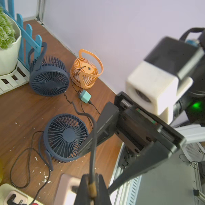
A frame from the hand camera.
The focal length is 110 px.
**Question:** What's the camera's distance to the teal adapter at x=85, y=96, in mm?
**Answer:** approximately 506 millimeters

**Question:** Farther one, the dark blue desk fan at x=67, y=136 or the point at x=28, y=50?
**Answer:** the point at x=28, y=50

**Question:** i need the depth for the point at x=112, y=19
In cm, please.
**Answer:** approximately 52.7 centimeters

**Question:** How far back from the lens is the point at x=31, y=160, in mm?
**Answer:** approximately 308 millimeters

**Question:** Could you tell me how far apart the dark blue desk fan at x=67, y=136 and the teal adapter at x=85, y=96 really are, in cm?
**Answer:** approximately 23.4 centimeters

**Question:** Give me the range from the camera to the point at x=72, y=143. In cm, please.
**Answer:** approximately 29.8 centimeters

